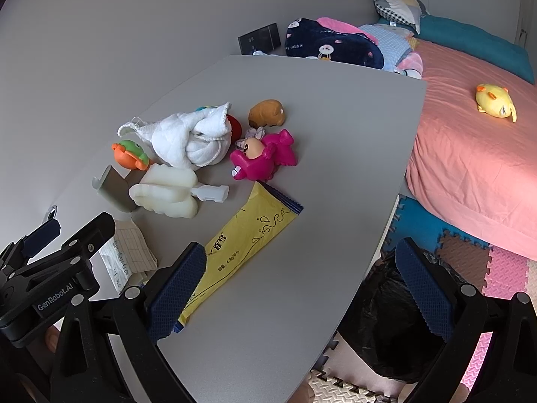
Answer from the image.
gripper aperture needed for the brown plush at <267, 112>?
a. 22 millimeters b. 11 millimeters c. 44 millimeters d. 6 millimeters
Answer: c
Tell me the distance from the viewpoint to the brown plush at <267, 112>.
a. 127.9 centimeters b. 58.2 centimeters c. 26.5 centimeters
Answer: c
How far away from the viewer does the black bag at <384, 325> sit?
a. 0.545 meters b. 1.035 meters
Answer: a
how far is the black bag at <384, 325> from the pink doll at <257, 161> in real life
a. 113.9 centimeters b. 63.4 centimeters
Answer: b
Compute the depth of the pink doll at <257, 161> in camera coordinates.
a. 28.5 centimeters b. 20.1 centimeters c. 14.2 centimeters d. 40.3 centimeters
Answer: b
